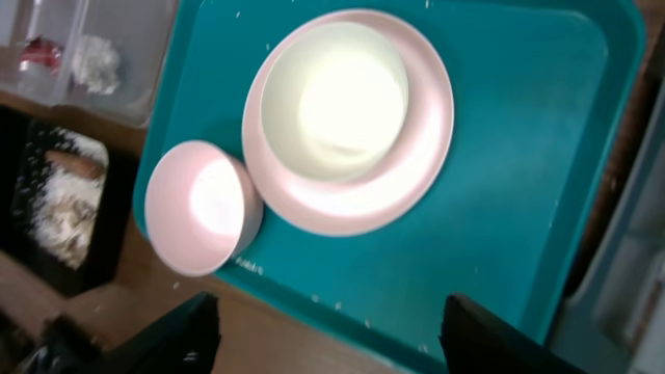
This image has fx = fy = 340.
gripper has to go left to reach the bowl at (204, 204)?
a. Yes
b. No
a. Yes
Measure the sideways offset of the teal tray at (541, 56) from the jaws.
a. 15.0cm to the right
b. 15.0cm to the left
a. 15.0cm to the right
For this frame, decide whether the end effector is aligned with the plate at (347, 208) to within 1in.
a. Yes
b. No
b. No
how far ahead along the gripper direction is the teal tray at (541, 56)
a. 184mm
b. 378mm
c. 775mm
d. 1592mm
a. 184mm
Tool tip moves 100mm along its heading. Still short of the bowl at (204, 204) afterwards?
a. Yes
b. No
a. Yes
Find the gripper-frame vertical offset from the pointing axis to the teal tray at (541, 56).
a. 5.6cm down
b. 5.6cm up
b. 5.6cm up
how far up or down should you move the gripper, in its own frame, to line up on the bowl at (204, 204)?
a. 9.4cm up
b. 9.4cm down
b. 9.4cm down
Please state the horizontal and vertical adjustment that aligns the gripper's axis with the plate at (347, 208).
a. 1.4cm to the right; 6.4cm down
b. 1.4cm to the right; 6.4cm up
a. 1.4cm to the right; 6.4cm down
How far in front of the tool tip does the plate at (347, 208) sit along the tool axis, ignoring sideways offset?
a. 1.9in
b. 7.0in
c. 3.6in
b. 7.0in
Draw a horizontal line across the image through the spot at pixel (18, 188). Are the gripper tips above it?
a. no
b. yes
a. no
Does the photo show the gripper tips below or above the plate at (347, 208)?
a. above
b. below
b. below
